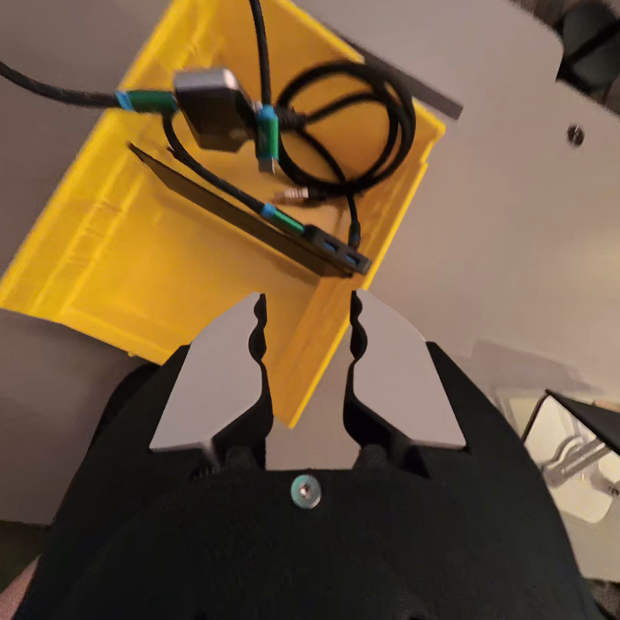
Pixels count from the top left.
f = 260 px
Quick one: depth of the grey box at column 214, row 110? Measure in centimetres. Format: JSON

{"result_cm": 17.5}

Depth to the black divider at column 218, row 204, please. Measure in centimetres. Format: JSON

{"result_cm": 22.5}

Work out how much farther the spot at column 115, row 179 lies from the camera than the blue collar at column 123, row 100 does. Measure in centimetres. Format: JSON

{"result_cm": 3.2}

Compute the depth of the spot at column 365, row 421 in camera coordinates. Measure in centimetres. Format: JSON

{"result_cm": 6.9}

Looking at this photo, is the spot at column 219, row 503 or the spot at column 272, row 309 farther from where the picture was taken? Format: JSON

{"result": "spot at column 272, row 309"}

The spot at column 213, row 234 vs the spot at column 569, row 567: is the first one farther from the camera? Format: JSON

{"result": true}

